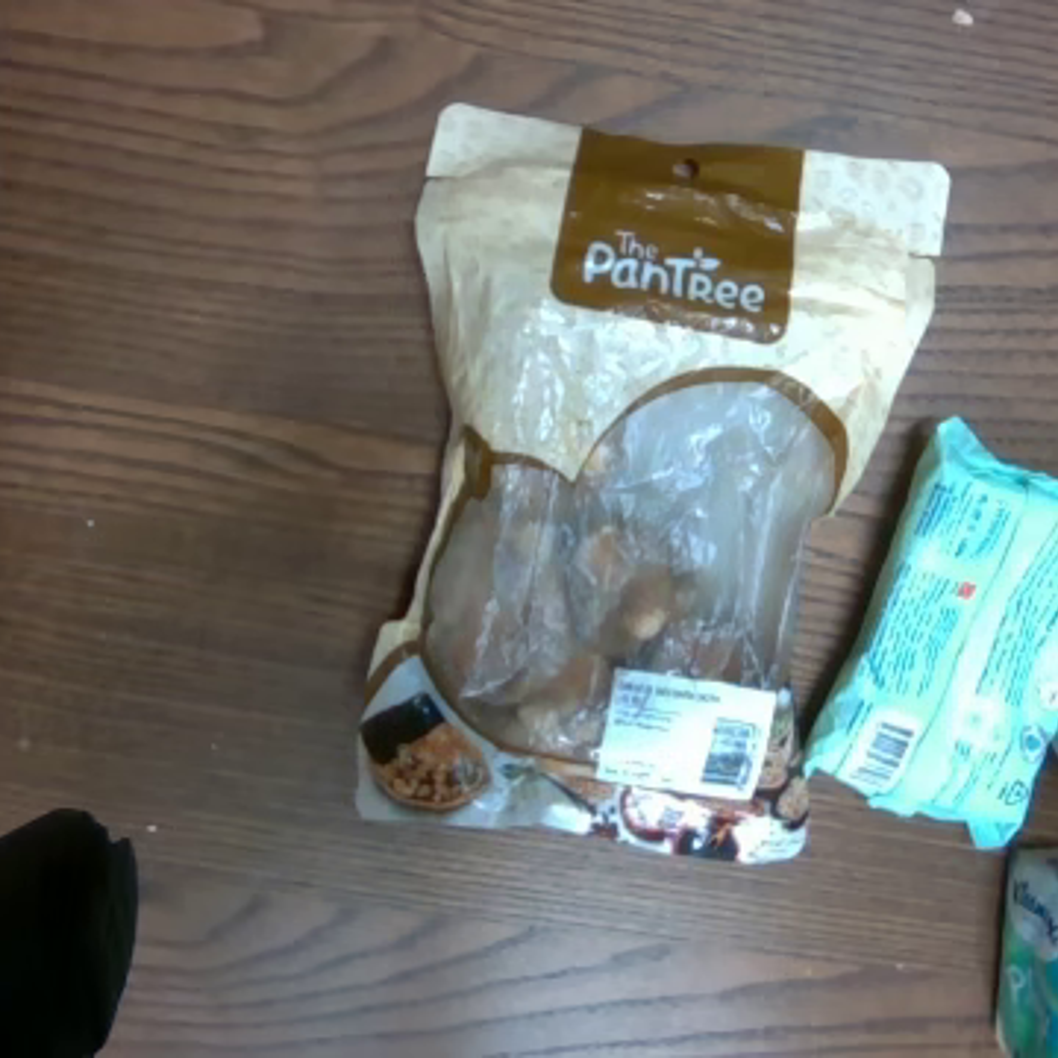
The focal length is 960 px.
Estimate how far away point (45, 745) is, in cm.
31.7
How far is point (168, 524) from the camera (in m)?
0.310
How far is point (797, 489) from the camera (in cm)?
28.6
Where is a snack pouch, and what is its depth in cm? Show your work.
Position in the image: (683, 289)
Edges: (603, 832), (689, 144)
Size in the image = sqrt((689 - 603)^2 + (832 - 144)^2) = 693 px
Physical size: about 21.6 cm
Distance = focal length * physical size / size in the image = 960 * 21.6 / 693 = 29.9 cm
